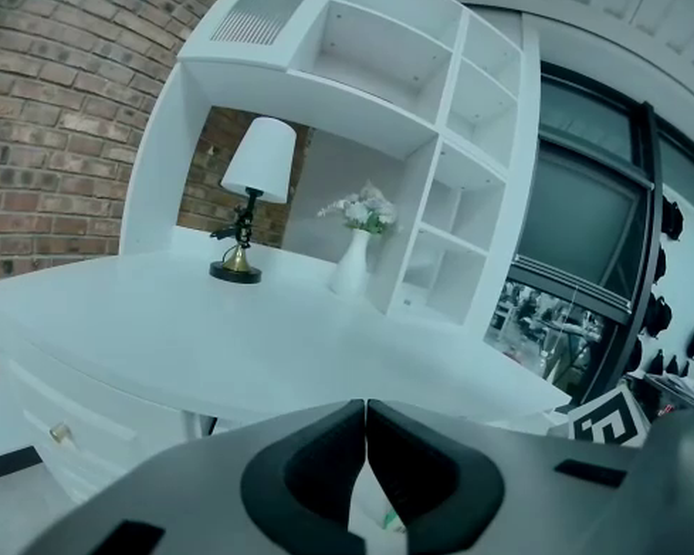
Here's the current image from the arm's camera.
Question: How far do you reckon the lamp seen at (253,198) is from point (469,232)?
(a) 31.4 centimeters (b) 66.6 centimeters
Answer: (b)

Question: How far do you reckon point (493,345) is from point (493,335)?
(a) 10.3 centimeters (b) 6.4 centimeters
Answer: (b)

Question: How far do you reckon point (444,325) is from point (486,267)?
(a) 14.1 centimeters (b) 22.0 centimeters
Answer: (b)

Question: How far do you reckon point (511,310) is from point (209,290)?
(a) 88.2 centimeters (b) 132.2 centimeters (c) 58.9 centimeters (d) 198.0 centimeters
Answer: (b)

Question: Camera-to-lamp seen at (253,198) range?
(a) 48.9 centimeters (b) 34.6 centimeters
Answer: (a)

